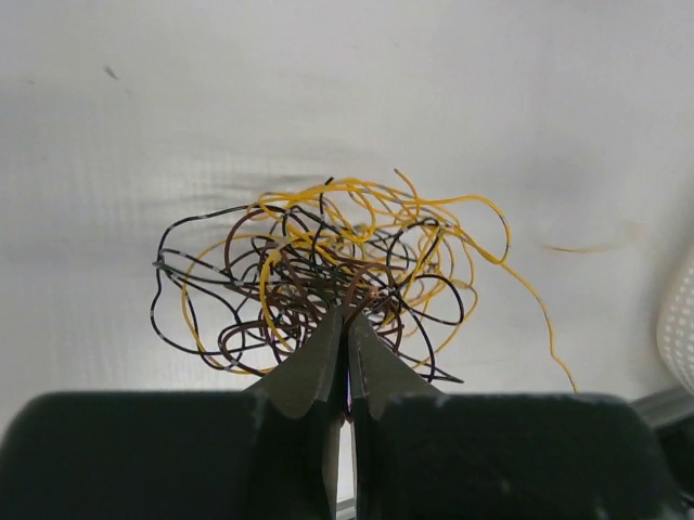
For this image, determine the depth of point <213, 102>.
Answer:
~23.1 centimetres.
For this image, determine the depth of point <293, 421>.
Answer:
~4.4 centimetres.
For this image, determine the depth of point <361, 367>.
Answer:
~9.1 centimetres.
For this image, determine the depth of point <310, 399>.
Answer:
~7.2 centimetres.
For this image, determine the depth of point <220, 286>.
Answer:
~25.0 centimetres.
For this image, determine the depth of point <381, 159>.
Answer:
~27.9 centimetres.
